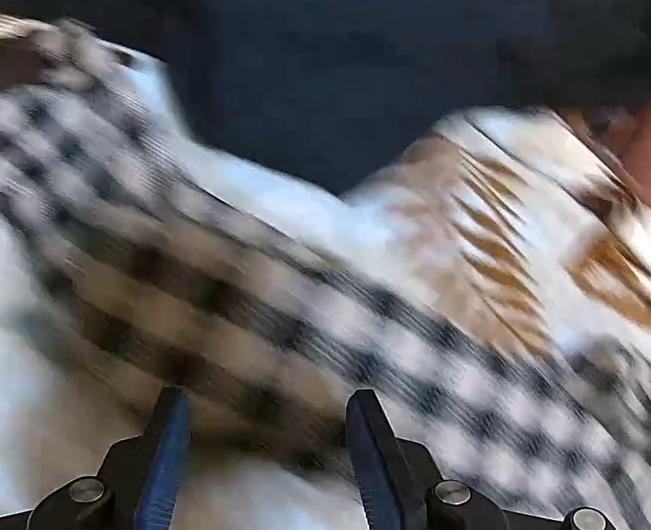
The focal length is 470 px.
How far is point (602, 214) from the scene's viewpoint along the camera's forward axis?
12.47 inches

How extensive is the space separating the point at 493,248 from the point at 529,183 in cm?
7.7

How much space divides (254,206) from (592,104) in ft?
0.968

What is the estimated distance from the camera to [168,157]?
235 millimetres

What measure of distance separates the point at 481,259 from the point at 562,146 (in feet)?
0.445

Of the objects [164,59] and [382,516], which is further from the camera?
[164,59]

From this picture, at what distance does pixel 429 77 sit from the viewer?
23.8cm

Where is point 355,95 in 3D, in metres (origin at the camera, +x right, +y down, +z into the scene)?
(0.017, -0.087, 0.234)

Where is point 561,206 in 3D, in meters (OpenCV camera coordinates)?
(0.172, -0.042, 0.313)

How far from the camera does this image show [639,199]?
1.076ft

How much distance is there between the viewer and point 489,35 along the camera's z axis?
0.786 ft

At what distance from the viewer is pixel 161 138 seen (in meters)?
0.241

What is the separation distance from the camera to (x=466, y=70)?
24.4 cm

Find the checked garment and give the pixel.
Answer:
(275,318)

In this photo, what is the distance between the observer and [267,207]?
234mm

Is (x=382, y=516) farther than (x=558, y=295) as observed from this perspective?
No

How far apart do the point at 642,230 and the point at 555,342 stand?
6.06 inches
